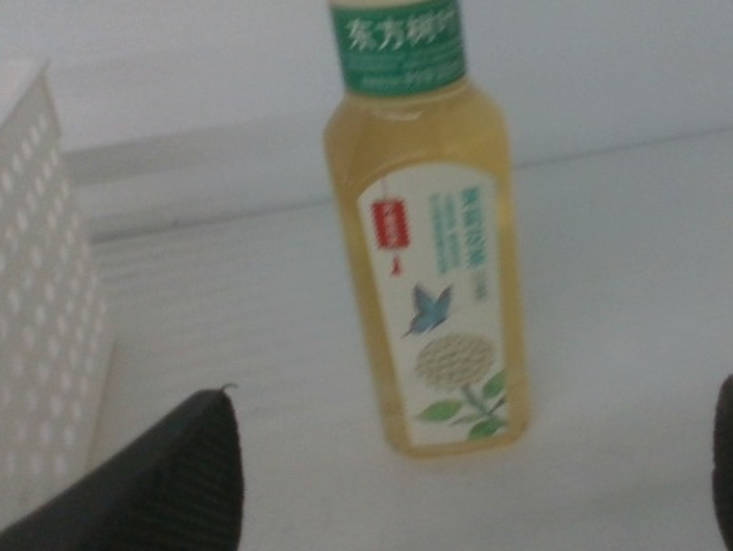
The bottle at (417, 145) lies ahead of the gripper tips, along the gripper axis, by 122 mm.
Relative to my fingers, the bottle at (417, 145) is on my left.
